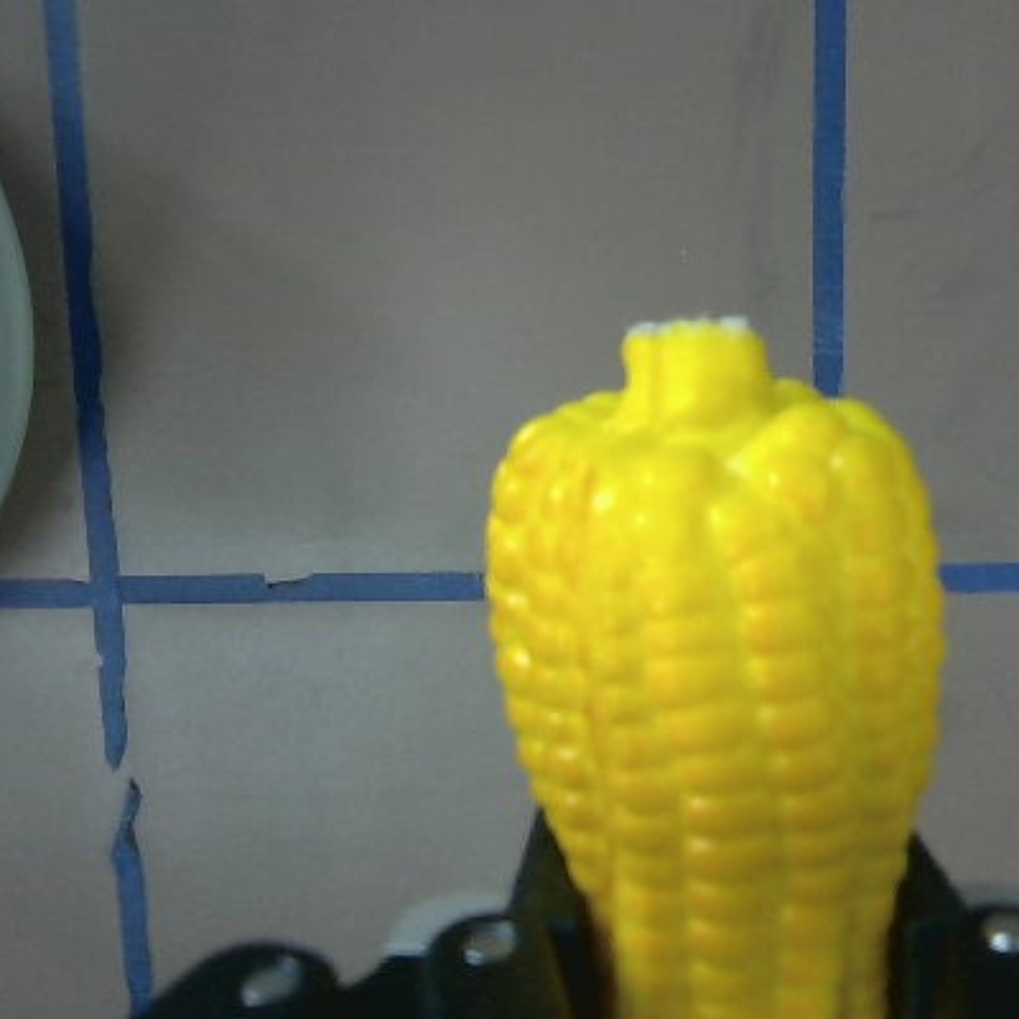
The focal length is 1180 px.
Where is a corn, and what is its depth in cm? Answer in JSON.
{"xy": [717, 597], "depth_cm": 11.8}
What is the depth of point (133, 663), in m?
0.401
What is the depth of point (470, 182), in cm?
37.2
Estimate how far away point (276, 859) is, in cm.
41.1
